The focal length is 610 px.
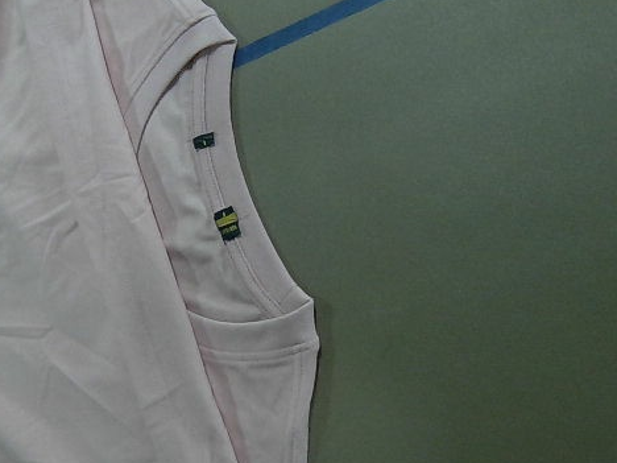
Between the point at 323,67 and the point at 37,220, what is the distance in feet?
0.642

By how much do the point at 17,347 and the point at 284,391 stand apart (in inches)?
6.75

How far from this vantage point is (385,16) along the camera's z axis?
32.2 cm

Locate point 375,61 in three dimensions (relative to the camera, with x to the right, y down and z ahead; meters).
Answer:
(0.034, -0.088, 0.320)

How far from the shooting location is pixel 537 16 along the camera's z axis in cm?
29.9

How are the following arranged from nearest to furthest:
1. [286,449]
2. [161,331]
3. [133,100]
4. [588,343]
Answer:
[588,343], [286,449], [161,331], [133,100]

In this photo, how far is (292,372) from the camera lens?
1.018 feet

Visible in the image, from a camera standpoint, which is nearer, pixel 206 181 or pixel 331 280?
pixel 331 280

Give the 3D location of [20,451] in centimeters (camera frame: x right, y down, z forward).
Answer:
(-17.0, 13.0, 35.0)

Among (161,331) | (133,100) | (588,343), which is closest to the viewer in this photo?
(588,343)

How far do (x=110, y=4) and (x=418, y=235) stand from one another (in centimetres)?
23.7

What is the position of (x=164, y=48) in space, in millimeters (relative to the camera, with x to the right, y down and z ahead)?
(-85, -108, 358)

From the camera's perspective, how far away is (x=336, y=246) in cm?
31.4

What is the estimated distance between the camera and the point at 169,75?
35.4 centimetres

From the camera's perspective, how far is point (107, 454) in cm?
33.5

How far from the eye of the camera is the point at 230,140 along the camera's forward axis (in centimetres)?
33.8

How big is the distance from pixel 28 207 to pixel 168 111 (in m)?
0.109

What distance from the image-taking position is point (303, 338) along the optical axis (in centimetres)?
30.8

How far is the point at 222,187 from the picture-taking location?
335 mm

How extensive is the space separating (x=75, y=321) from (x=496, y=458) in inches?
9.40

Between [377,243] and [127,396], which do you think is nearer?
[377,243]

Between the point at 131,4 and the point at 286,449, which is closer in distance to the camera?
the point at 286,449

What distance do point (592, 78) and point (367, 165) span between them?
4.34 inches
